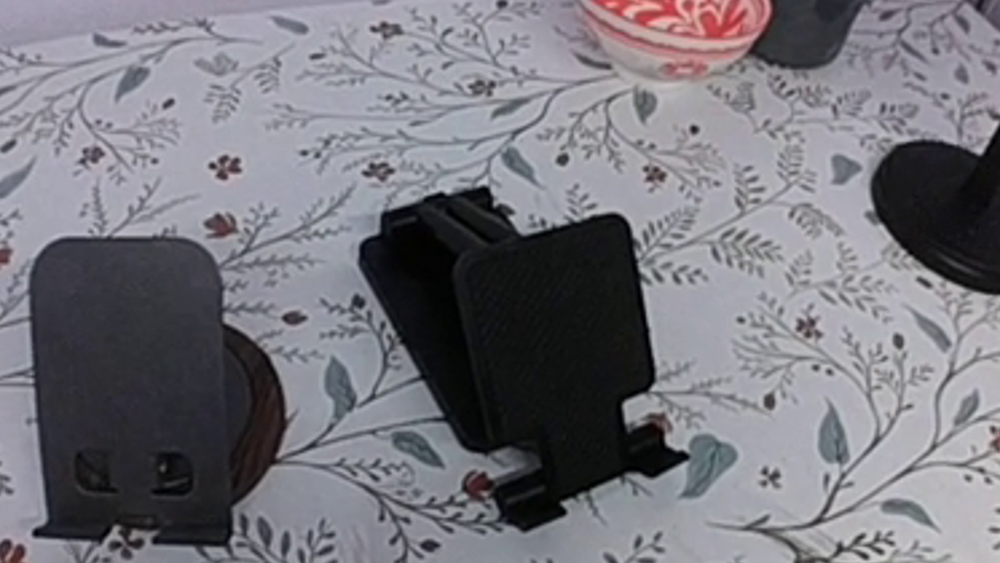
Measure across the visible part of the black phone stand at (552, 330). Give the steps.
True size ≈ 8.9 cm
Edge pixels: (429, 383), (641, 292)
Apparent size = sqrt((641 - 429)^2 + (383 - 292)^2) = 231 px
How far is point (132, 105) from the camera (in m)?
0.423
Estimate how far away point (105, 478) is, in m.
0.271
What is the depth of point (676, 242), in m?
0.432
